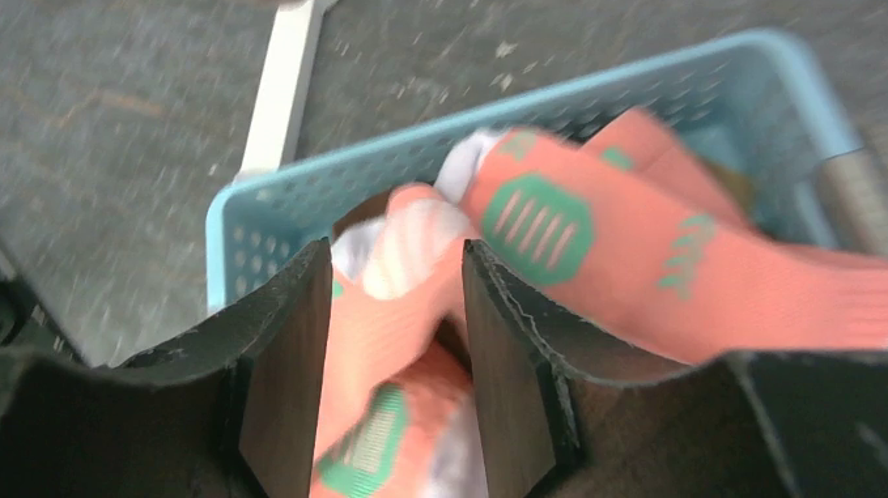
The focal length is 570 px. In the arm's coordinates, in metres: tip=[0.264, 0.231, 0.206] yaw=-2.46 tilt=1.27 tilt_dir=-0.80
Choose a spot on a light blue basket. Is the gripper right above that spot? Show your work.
Light blue basket: at (738, 92)
Spot straight below the gripper: (495, 334)
Error right in the picture ~ 0.131 m
Error up in the picture ~ 0.104 m
Picture right, in the arm's axes = (cos(yaw), sin(yaw)) = (cos(-2.46), sin(-2.46)) = (-0.777, -0.630)
Picture up, in the arm's axes = (-sin(yaw), cos(yaw)) = (0.630, -0.777)
Move = error right * picture right + error up * picture up = 0.131 * (-0.777, -0.630) + 0.104 * (0.630, -0.777) = (-0.036, -0.163) m
New position = tip + move = (0.264, 0.231) + (-0.036, -0.163) = (0.228, 0.068) m
Distance to move = sqrt((-0.036)**2 + (-0.163)**2) = 0.167 m
Lined up (within 0.02 m)? 0.167 >= 0.02, so no
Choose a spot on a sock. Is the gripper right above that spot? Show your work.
Sock: at (407, 455)
Spot straight below the gripper: (495, 334)
Error right in the picture ~ -0.024 m
Error up in the picture ~ -0.057 m
Picture right, in the arm's axes = (cos(yaw), sin(yaw)) = (cos(-2.46), sin(-2.46)) = (-0.777, -0.630)
Picture up, in the arm's axes = (-sin(yaw), cos(yaw)) = (0.630, -0.777)
Move = error right * picture right + error up * picture up = -0.024 * (-0.777, -0.630) + (-0.057) * (0.630, -0.777) = (-0.017, 0.059) m
New position = tip + move = (0.264, 0.231) + (-0.017, 0.059) = (0.247, 0.290) m
Distance to move = sqrt((-0.017)**2 + 0.059**2) = 0.061 m
Lined up (within 0.02 m)? 0.061 >= 0.02, so no
